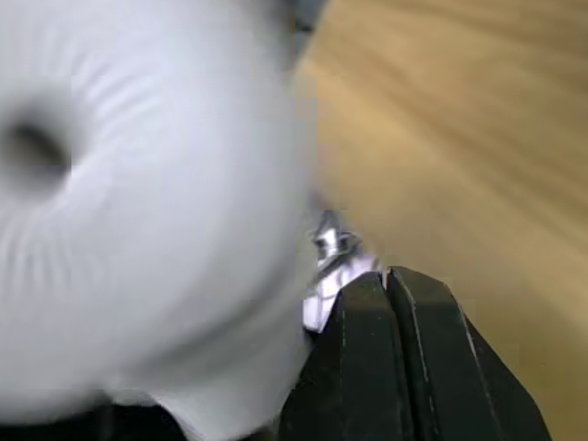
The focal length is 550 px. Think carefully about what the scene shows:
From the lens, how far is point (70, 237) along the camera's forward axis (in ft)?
0.22

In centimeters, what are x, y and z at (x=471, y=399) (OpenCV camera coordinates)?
(2.0, 2.0, 6.0)

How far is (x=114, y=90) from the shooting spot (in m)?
0.07

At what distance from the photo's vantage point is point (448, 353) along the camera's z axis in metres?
0.07

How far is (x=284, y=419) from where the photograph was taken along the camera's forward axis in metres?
0.06

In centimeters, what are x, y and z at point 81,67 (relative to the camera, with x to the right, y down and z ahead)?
(-2.6, -1.9, 7.1)

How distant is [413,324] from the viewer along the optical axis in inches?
2.76

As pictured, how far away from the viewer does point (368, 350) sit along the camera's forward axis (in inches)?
2.63

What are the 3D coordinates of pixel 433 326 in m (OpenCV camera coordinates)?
(0.018, 0.014, 0.069)

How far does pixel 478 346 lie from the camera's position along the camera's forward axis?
0.07 metres

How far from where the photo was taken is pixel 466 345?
67 millimetres

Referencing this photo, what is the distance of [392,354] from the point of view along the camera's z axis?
66mm
